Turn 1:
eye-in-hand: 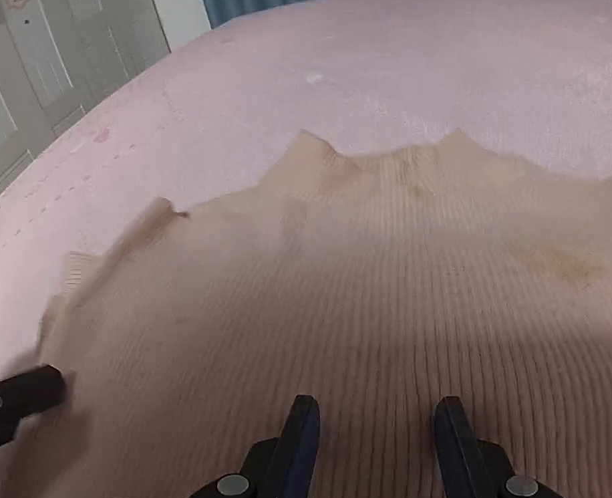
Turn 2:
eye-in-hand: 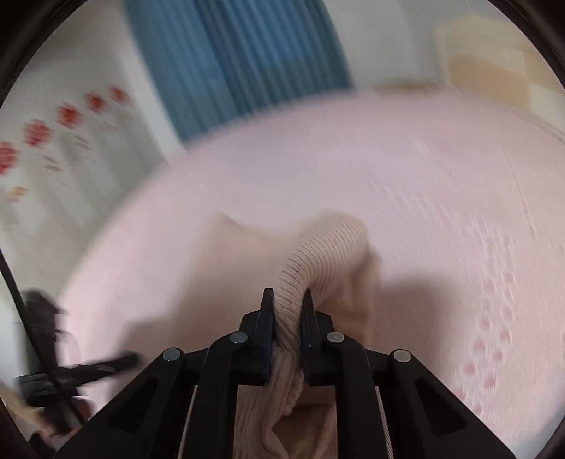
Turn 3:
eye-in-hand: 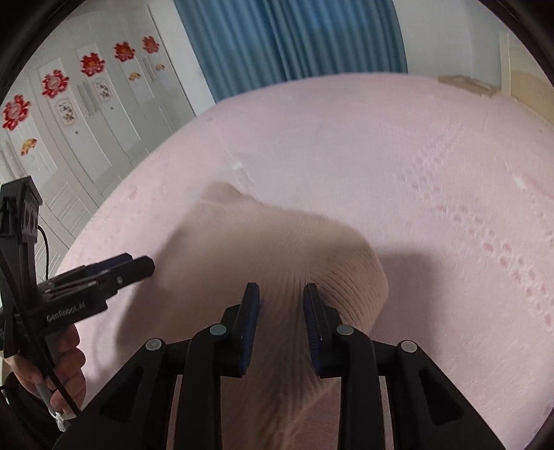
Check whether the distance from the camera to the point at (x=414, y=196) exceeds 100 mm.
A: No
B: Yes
B
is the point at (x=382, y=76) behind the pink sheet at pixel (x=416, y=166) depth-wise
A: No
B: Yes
B
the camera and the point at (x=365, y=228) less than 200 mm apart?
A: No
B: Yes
A
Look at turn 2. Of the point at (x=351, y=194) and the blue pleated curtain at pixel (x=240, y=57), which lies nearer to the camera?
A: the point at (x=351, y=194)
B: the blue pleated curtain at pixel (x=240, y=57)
A
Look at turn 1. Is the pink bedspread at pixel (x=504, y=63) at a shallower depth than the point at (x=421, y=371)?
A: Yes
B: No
B
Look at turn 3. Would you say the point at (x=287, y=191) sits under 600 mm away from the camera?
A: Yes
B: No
A
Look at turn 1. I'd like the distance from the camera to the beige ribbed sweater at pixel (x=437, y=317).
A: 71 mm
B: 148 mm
B
